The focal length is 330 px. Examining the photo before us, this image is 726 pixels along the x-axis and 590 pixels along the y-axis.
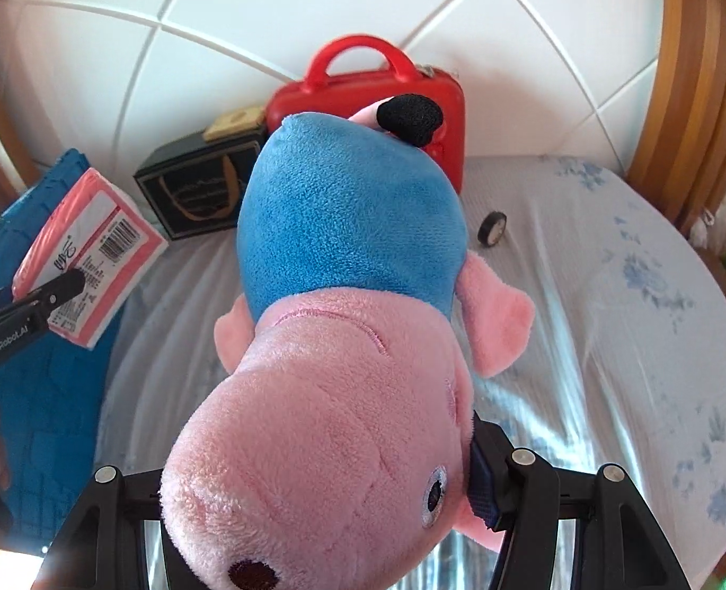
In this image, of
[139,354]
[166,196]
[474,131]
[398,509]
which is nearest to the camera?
[398,509]

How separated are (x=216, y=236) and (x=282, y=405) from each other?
1.993 feet

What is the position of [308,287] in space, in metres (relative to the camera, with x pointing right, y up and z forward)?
(-0.017, 0.002, 0.099)

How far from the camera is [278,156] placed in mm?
108

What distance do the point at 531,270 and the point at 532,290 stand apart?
0.135ft

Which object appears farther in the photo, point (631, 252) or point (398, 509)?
point (631, 252)

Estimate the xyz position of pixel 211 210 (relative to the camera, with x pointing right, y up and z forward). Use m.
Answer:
(-0.287, 0.163, 0.558)

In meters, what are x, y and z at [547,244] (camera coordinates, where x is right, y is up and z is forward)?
(0.307, 0.086, 0.477)

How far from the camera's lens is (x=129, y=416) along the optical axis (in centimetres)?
37.5

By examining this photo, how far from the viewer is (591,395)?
0.319m

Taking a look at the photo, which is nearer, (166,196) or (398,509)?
(398,509)

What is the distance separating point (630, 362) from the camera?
332mm

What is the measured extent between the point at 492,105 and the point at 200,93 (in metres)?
0.591

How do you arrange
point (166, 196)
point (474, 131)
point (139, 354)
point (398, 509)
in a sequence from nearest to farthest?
1. point (398, 509)
2. point (139, 354)
3. point (166, 196)
4. point (474, 131)

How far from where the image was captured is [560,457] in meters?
0.284

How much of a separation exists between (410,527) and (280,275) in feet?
0.268

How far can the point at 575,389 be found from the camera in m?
0.321

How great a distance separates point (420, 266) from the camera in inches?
4.27

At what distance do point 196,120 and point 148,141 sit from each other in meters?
0.129

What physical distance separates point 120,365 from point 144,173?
13.91 inches

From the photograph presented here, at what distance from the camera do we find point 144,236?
9.07 inches

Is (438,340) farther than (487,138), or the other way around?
(487,138)

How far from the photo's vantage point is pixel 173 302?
1.639ft
